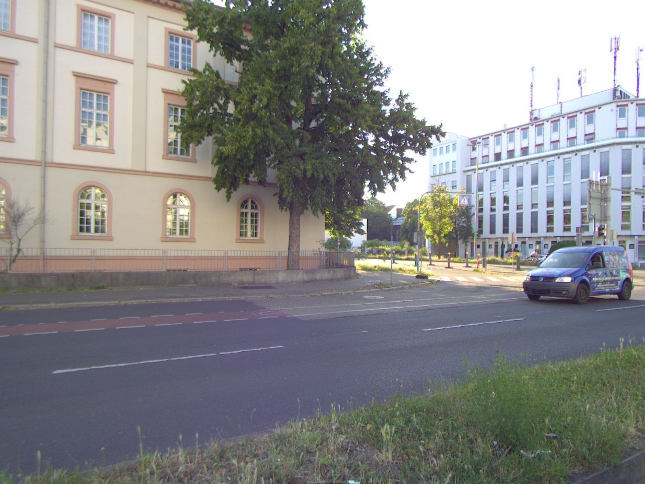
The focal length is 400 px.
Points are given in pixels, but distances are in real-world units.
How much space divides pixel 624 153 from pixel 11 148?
6353 cm

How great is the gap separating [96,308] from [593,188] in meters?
28.4

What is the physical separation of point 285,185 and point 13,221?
11.2 meters

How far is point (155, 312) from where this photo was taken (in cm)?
978

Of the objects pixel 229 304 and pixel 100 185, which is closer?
pixel 229 304

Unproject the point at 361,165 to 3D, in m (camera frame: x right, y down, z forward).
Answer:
(1.75, -3.27, 17.76)

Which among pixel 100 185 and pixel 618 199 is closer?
pixel 100 185

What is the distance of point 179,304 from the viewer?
37.2ft

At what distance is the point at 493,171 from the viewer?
2608 inches

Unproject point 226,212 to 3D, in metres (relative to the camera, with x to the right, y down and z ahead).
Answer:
(-4.91, -1.44, 20.56)

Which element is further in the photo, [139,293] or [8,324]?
[139,293]

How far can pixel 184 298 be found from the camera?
41.6ft

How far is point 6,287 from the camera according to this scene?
520 inches

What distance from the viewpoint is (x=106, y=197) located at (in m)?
18.2

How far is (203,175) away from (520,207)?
56359 mm

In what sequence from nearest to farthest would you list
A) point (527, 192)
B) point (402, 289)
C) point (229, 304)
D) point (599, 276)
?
point (229, 304) < point (599, 276) < point (402, 289) < point (527, 192)

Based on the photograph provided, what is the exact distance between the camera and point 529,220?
61.0 meters

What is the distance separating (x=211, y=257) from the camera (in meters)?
20.2

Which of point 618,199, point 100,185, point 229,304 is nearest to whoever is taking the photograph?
point 229,304

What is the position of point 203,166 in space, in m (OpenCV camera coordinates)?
(-5.94, -3.60, 20.14)

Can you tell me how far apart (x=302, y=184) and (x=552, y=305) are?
1002cm

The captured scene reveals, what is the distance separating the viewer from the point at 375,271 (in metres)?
26.6

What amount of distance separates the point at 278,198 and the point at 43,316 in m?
11.2
